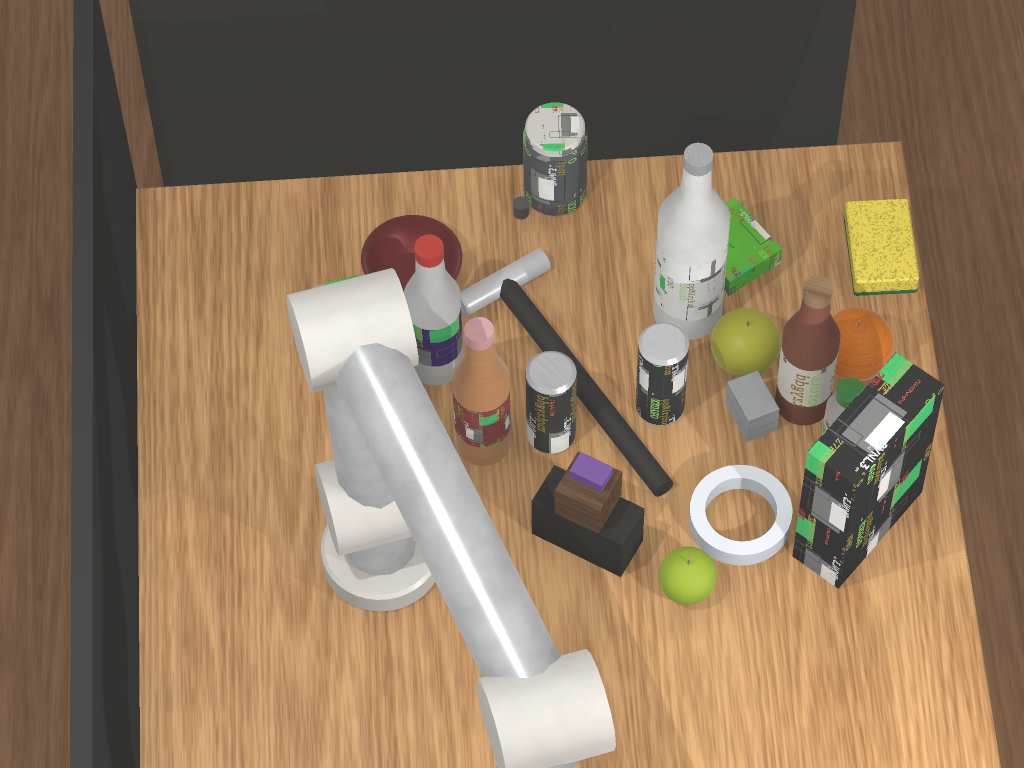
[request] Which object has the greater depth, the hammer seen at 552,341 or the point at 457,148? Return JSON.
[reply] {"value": "point at 457,148"}
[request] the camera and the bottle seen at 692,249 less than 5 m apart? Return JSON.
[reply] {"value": true}
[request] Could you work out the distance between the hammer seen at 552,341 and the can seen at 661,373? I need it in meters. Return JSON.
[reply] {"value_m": 0.17}
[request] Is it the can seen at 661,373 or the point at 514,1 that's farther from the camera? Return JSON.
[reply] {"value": "point at 514,1"}
